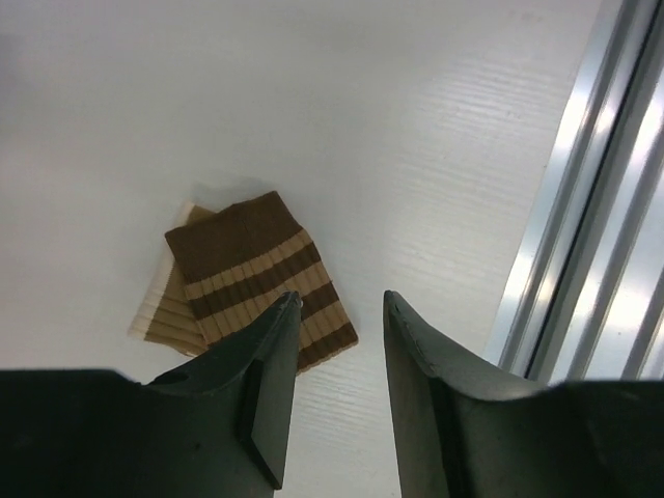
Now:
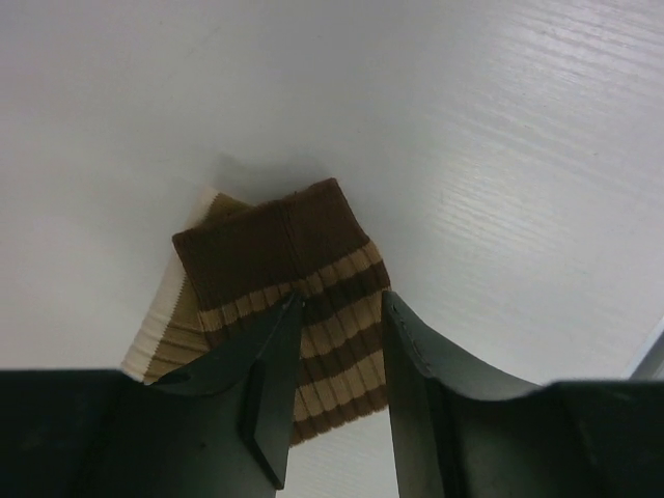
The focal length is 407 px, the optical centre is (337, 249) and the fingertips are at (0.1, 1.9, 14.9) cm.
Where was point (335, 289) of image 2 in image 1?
[281, 264]
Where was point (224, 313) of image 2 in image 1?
[203, 286]
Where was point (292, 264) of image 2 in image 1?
[250, 248]
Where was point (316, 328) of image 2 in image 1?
[271, 294]
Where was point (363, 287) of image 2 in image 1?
[301, 262]
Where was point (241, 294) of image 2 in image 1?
[215, 272]
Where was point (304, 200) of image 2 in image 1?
[255, 206]
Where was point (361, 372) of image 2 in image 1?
[308, 329]
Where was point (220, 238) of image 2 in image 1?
[198, 233]
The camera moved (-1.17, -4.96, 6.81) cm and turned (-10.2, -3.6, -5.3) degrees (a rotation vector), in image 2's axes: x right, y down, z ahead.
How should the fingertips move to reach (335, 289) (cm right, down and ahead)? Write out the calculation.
In image 1: (281, 264)
Lens distortion: small
Corrected for the turn = (281, 264) rotated by (10.2, 3.6, 5.3) degrees = (309, 187)
Disparity in y = 187 - 289 = -102 px
Pixels from centre = 187 - 249 = -62 px
Depth = (focal length * move down - pixels from centre * move ahead) / disparity = (407 * (-4.96) - (-62) * 6.81) / (-102) = (-2018.72 - (-422.22)) / (-102) = -1596.5 / (-102) = 15.7 cm
Right of the camera = (x - centre x) * depth / focal length = (335 - 337) * 15.7 / 407 = -0.1 cm
Down from the camera = (y - centre y) * depth / focal length = (289 - 249) * 15.7 / 407 = 1.5 cm
From the fingertips = (right, down, depth) - fingertips = (-0.1, 1.5, 15.7) - (0.1, 1.9, 14.9) = (-0.2, -0.4, 0.8) cm
If I closed now, would that point be between the fingertips? maybe
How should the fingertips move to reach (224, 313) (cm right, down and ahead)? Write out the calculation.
In image 1: (203, 286)
Lens distortion: small
Corrected for the turn = (203, 286) rotated by (10.2, 3.6, 5.3) degrees = (231, 202)
Disparity in y = 202 - 313 = -111 px
Pixels from centre = 202 - 249 = -47 px
Depth = (focal length * move down - pixels from centre * move ahead) / disparity = (407 * (-4.96) - (-47) * 6.81) / (-111) = (-2018.72 - (-320.07)) / (-111) = -1698.65 / (-111) = 15.3 cm
Right of the camera = (x - centre x) * depth / focal length = (224 - 337) * 15.3 / 407 = -4.2 cm
Down from the camera = (y - centre y) * depth / focal length = (313 - 249) * 15.3 / 407 = 2.4 cm
From the fingertips = (right, down, depth) - fingertips = (-4.2, 2.4, 15.3) - (0.1, 1.9, 14.9) = (-4.3, 0.5, 0.4) cm
If I closed now, would that point be between the fingertips? maybe
